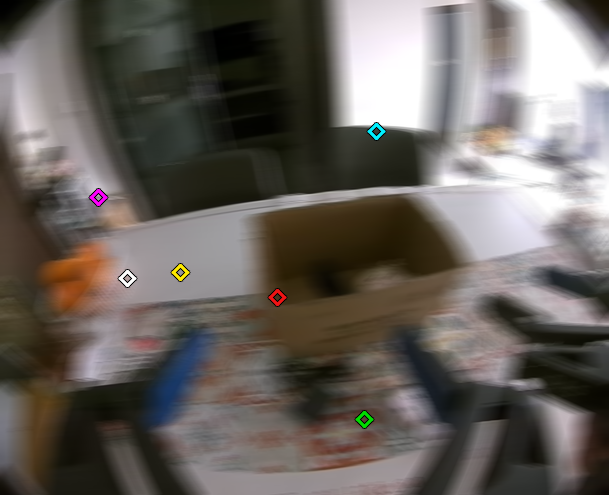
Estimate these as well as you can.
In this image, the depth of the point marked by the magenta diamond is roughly 47.4 inches.
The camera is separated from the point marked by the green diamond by 9.7 inches.
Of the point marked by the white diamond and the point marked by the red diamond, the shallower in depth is the point marked by the red diamond.
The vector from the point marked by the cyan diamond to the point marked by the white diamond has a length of 33.3 inches.
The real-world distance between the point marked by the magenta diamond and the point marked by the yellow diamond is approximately 57.1 inches.
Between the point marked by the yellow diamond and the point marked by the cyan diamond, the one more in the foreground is the point marked by the yellow diamond.
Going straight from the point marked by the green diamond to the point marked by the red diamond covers 9.1 inches.
